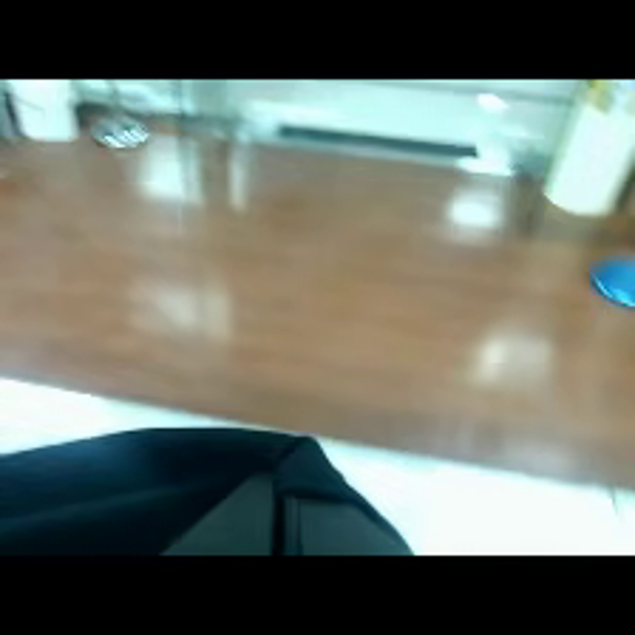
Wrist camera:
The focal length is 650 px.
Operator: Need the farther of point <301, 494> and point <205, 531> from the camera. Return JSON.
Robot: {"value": "point <301, 494>"}
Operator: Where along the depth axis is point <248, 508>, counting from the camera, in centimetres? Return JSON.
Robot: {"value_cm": 15.4}
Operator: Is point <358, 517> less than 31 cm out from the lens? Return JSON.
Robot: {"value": true}
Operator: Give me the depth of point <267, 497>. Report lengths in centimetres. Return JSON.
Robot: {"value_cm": 16.2}
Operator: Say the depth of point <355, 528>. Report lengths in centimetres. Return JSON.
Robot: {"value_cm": 14.2}
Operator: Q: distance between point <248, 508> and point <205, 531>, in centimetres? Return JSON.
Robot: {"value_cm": 1.6}
